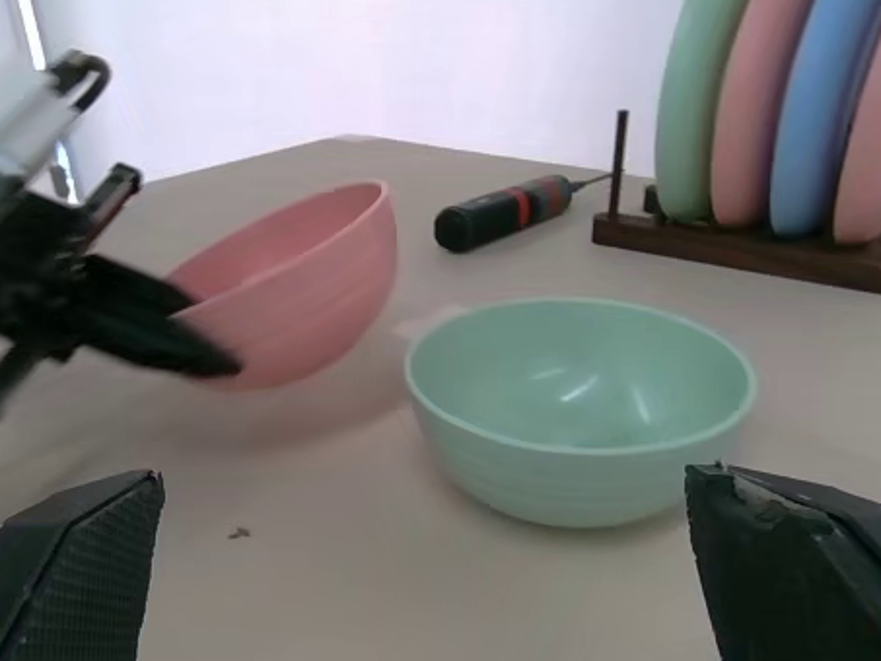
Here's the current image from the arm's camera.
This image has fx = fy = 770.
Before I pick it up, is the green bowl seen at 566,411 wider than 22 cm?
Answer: Nope
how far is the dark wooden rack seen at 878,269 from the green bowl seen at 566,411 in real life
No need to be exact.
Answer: Looks like 27 cm.
